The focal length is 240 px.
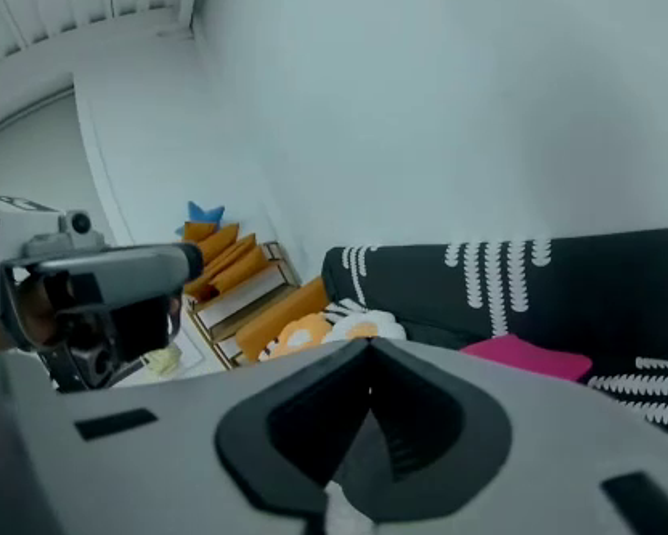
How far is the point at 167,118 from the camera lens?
1384 mm

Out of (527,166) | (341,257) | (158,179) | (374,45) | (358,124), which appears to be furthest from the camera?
(158,179)

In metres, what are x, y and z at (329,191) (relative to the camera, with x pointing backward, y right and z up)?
(-1.114, -0.024, 0.359)

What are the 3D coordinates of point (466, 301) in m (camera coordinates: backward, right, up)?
(-0.697, 0.411, -0.119)

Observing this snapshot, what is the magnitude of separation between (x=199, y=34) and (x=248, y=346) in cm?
229.3

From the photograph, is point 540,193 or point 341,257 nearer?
point 540,193

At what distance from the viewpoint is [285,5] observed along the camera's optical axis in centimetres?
66.6

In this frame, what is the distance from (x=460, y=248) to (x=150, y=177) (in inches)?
74.68

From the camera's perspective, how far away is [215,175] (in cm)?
159.7

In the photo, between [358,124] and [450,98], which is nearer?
[450,98]

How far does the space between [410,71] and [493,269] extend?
62.1 cm

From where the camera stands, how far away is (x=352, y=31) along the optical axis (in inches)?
21.92

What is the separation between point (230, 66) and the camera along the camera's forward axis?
1230mm

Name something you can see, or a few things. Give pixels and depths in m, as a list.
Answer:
- star (532, 357): 0.411 m

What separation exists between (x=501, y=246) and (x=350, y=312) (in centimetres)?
80.4

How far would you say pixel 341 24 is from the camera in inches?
22.35

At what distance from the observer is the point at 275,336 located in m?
1.252

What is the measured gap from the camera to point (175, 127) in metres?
1.422
